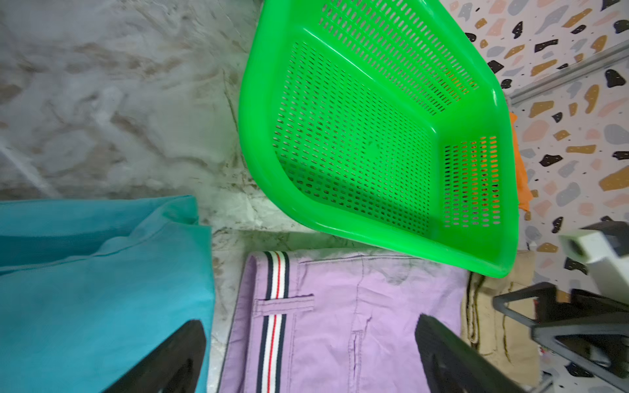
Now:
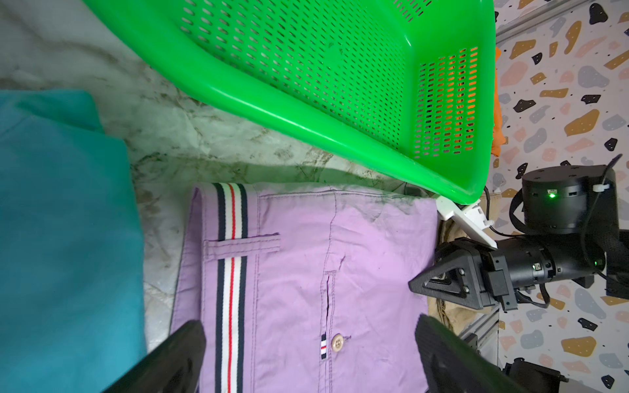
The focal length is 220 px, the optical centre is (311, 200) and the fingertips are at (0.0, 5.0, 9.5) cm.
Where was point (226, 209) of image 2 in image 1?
[274, 273]
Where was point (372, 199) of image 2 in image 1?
[400, 262]
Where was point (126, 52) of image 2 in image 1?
[212, 158]
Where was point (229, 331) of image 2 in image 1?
[267, 382]
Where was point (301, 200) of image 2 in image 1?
[333, 265]
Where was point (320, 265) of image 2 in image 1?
[348, 325]
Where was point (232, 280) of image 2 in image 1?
[273, 335]
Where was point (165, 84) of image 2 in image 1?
[234, 176]
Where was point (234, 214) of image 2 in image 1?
[279, 277]
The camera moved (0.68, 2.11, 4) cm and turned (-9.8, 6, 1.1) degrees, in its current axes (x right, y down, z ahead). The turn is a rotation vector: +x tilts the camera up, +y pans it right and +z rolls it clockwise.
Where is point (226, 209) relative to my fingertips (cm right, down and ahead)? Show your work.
In image 1: (274, 273)
Lens distortion: small
Corrected for the turn = (274, 273) rotated by (9.8, -6, -1.1) degrees = (253, 235)
Parallax in x = 253 − 226 = 27 px
Pixels from centre = 253 − 311 = -58 px
Depth = (focal length × move right − pixels from centre × move ahead) ÷ parallax = (220 × 0.68 − (-58) × 4) ÷ 27 = (149.6 − (-232)) ÷ 27 = 381.6 ÷ 27 = 14.1 cm
Right of the camera = (x − centre x) × depth ÷ focal length = (226 − 311) × 14.1 ÷ 220 = -5.4 cm
Down from the camera = (y − centre y) × depth ÷ focal length = (209 − 200) × 14.1 ÷ 220 = 0.6 cm
From the fingertips = (right, down, depth) − fingertips = (-5.4, 0.6, 14.1) − (0.0, 5.0, 9.5) = (-5.4, -4.4, 4.6) cm
Between the fingers? no
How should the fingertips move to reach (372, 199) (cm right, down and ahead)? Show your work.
In image 1: (400, 262)
Lens distortion: small, but non-square pixels can throw off triangulation
Estimated depth ≈ 23.1 cm
Right of the camera = (x − centre x) × depth ÷ focal length = (372 − 311) × 23.1 ÷ 220 = 6.4 cm
Down from the camera = (y − centre y) × depth ÷ focal length = (199 − 200) × 23.1 ÷ 220 = -0.1 cm
From the fingertips = (right, down, depth) − fingertips = (6.4, -0.1, 23.1) − (0.0, 5.0, 9.5) = (6.4, -5.1, 13.6) cm
Between the fingers? no
